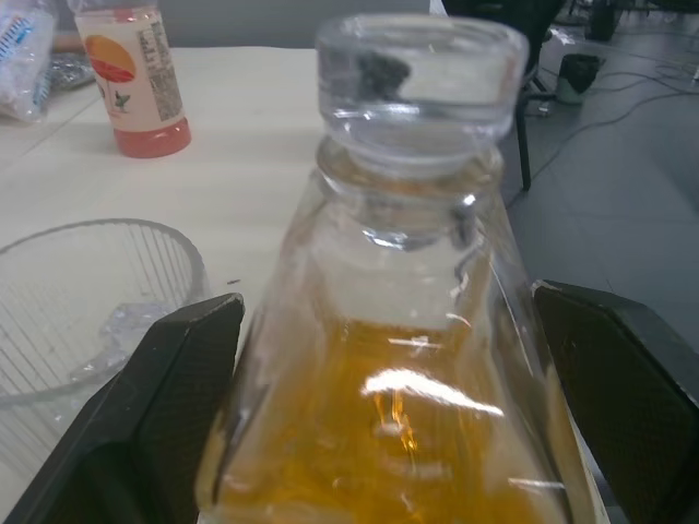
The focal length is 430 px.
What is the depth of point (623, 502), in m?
0.067
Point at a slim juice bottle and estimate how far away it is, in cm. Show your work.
Pixel: (141, 79)
Opposite edges: (97, 85), (171, 62)
Span in the image = sqrt((171 - 97)^2 + (85 - 62)^2) = 77 px
True span ≈ 6.0 cm
Depth = focal length * true span / span in the image = 430 * 6.0 / 77 = 33.5 cm
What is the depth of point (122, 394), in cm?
5.9
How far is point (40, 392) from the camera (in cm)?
9.6
